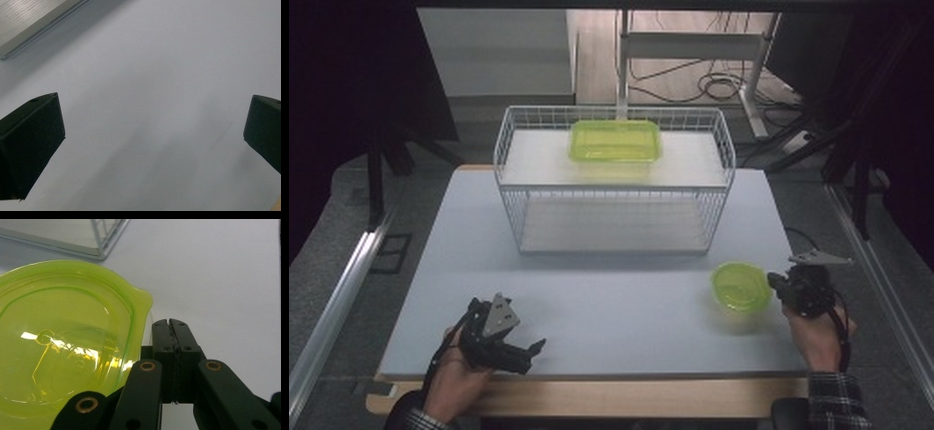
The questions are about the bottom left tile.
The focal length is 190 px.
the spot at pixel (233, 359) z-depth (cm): 15.5
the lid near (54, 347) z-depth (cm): 15.8
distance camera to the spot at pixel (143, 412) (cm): 5.1
